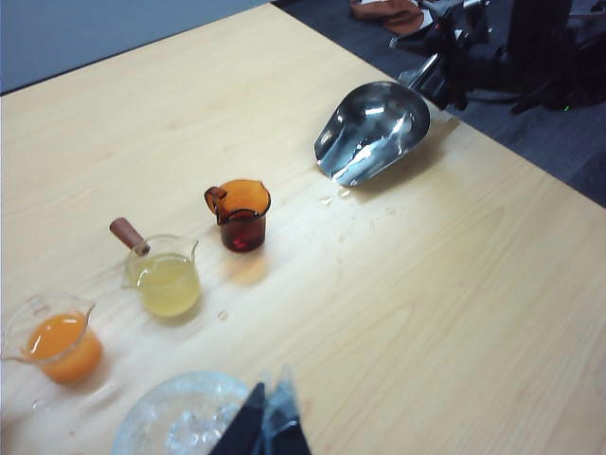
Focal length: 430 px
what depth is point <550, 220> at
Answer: 0.549 m.
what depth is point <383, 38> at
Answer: 2.272 m.
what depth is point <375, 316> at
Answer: 0.441 m.
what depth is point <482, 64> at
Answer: 0.542 m.
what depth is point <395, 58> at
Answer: 2.160 m.
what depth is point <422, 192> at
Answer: 0.557 m.
